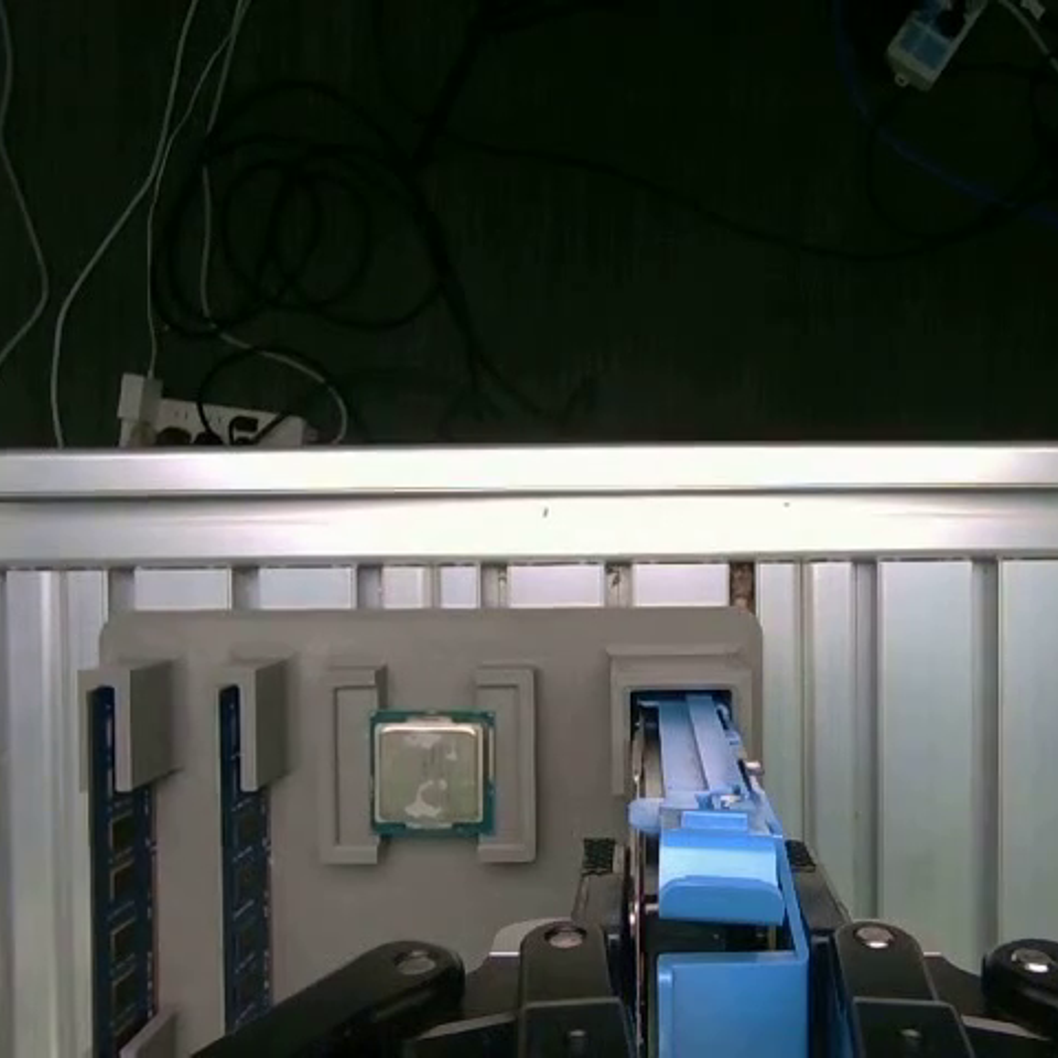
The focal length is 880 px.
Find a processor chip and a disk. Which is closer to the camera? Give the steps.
Processor chip: pixel (433, 774), depth ≈ 26.0 cm
Disk: pixel (704, 818), depth ≈ 14.6 cm
Compare the depths: 14.6 < 26.0
Closer: disk
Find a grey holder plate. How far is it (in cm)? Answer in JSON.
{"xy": [571, 662], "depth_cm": 27.3}
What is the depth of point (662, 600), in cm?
28.1
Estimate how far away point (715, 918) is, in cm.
12.7
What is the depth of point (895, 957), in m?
0.105
